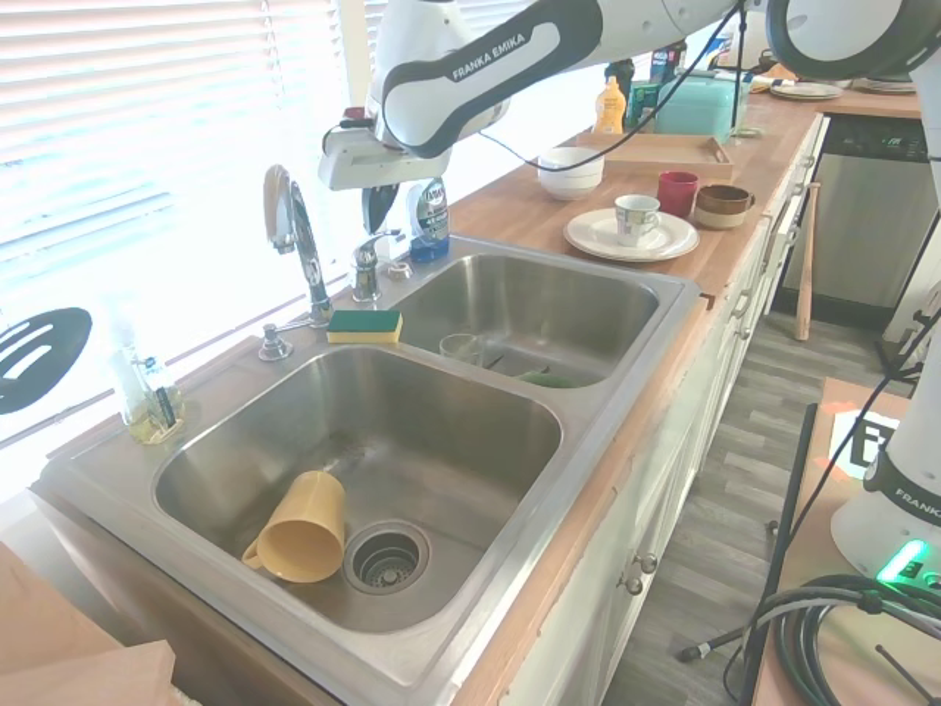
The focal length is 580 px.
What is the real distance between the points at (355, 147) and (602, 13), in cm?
35.6
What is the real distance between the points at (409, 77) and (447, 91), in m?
0.05
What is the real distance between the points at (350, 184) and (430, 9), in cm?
24.3
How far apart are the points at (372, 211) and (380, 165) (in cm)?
8.5
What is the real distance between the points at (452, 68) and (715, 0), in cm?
24.4
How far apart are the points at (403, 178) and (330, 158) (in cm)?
12.6
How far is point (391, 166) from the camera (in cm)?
81.6
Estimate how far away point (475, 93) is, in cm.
58.5
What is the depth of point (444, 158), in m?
0.86
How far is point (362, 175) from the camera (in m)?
0.80
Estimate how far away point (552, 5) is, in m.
0.52
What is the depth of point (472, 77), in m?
0.58
